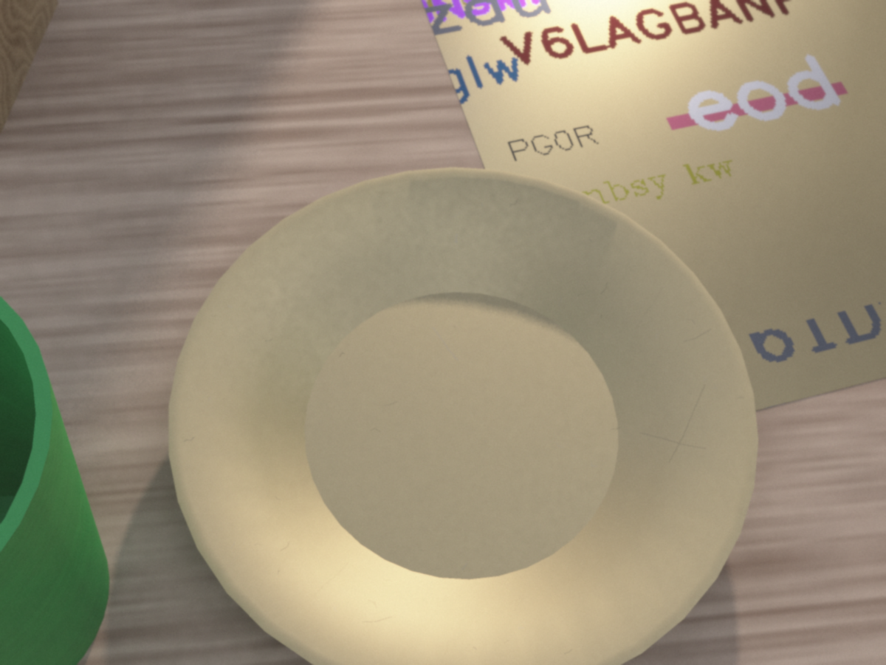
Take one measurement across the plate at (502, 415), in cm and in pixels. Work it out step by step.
True size ≈ 15.5 cm
Opposite edges: (168, 415), (755, 415)
Size in the image = 755 - 168 = 587 px
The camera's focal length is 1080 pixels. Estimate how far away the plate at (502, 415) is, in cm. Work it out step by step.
Distance from the camera = focal length × true size / size in the image = 1080 × 15.5 / 587 = 28.5 cm
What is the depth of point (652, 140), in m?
0.358
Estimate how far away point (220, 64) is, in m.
0.370
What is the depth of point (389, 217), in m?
0.321
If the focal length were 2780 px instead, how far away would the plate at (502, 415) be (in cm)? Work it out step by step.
Distance from the camera = focal length × true size / size in the image = 2780 × 15.5 / 587 = 73.4 cm
